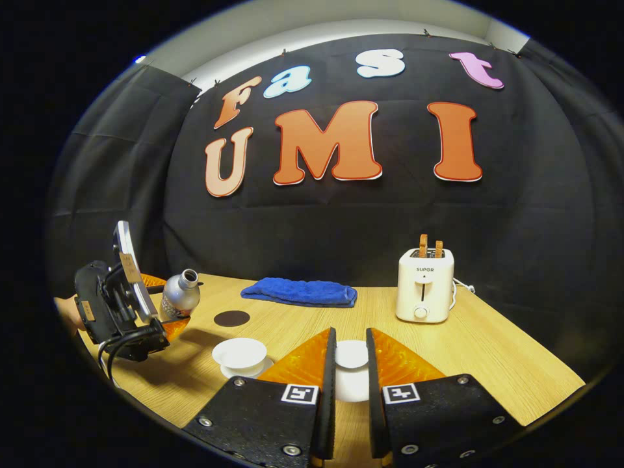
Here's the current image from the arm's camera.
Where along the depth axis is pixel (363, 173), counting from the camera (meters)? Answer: roughly 0.566 meters
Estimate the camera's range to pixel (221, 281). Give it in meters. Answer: roughly 0.800 meters
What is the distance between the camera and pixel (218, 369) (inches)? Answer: roughly 10.1 inches
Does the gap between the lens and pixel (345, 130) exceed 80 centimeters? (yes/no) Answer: no
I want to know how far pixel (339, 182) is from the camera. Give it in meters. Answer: roughly 0.606 meters
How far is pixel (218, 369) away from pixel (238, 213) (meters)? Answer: roughly 0.644 meters
